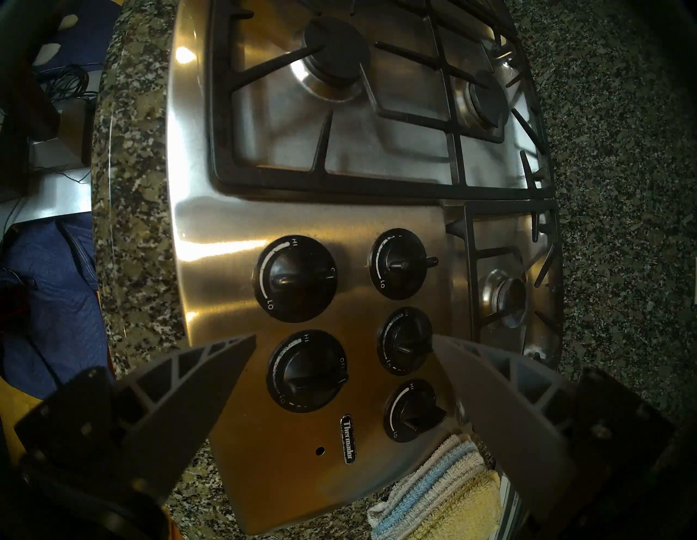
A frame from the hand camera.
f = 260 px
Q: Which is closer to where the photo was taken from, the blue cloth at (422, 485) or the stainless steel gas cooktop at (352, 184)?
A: The stainless steel gas cooktop.
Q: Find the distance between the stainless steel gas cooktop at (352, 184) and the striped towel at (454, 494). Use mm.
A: 301 millimetres.
